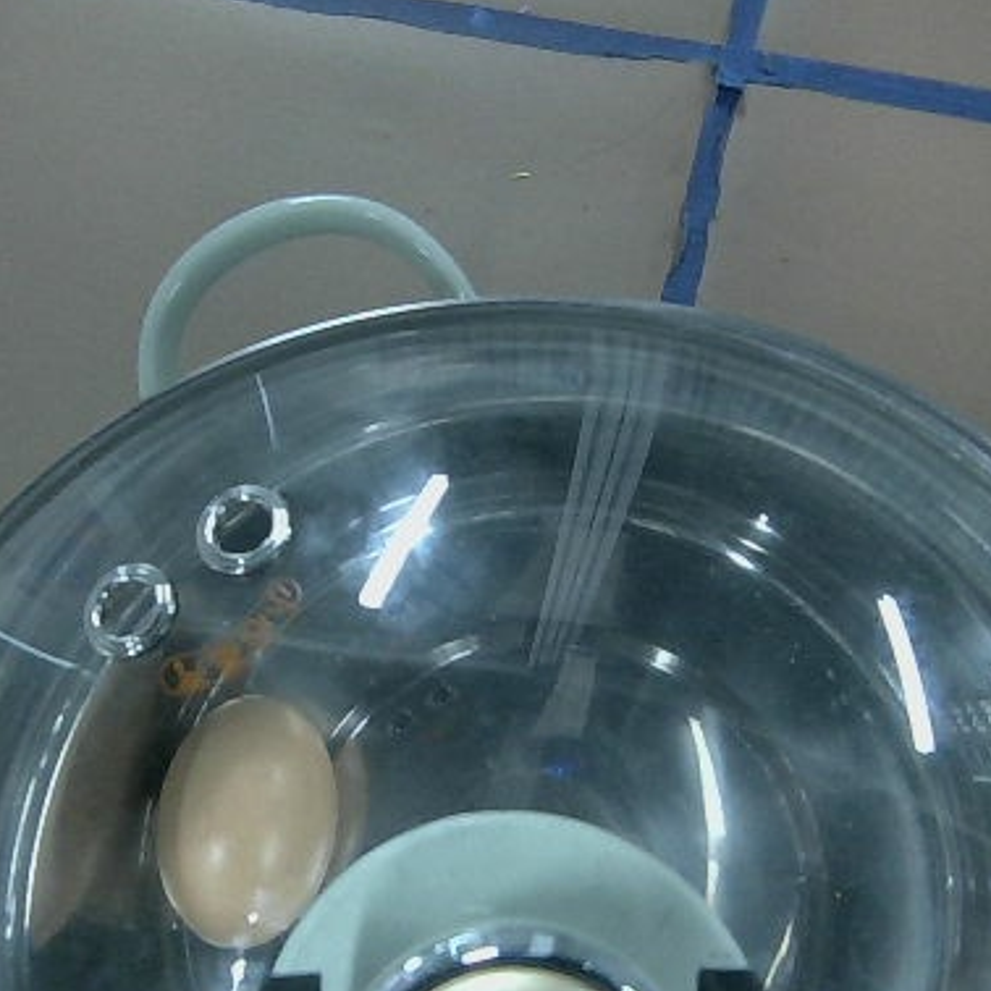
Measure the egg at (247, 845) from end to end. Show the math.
True size ≈ 5.6 cm
Endpoints: (247, 698), (247, 945)
Size in the image = 945 - 698 = 247 px
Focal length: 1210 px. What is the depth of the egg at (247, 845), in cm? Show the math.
Distance = focal length * true size / size in the image = 1210 * 5.6 / 247 = 27.4 cm
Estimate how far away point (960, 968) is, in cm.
25.9
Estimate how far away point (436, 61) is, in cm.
37.0
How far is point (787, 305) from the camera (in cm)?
35.2
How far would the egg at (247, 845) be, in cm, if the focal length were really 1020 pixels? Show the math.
Distance = focal length * true size / size in the image = 1020 * 5.6 / 247 = 23.1 cm
